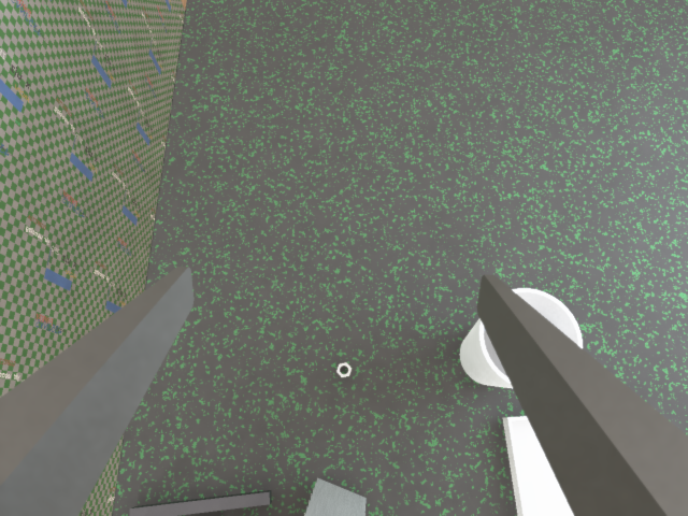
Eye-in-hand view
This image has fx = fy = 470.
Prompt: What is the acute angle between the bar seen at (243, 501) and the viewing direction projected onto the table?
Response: 81 deg

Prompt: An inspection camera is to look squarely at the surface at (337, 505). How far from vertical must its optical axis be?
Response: 75 deg

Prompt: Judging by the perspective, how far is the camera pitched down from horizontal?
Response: 71 deg

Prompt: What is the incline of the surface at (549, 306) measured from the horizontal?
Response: 83 deg

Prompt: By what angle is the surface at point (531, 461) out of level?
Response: 0 deg

